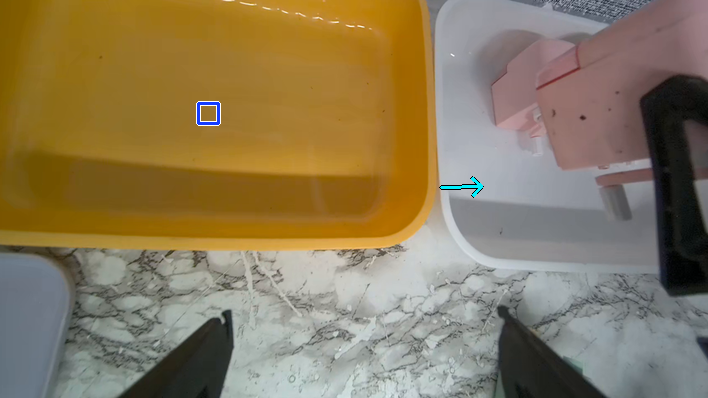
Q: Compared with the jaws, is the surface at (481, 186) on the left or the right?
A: right
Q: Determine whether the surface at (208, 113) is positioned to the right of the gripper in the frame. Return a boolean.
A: False
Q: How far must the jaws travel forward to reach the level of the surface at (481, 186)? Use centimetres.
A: 20.6
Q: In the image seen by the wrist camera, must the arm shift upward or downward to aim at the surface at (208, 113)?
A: up
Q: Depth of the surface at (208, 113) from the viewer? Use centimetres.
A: 25.6
